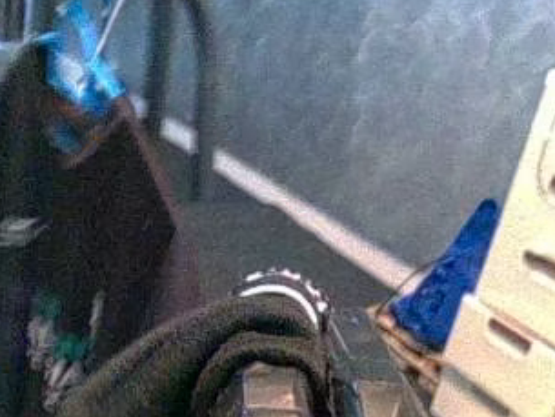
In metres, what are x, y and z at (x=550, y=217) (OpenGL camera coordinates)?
(0.476, -0.018, -1.310)

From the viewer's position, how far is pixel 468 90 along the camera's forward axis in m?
1.884

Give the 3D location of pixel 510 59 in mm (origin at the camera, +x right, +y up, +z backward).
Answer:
(552, 353, -1798)

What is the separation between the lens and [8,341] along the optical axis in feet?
2.019

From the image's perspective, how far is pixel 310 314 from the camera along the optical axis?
96 millimetres

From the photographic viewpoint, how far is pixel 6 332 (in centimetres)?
61.3

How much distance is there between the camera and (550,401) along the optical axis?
1279mm

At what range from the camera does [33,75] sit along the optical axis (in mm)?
525

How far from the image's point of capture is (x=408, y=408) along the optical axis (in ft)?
0.261

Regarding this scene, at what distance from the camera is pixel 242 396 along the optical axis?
78 mm

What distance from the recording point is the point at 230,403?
78 mm
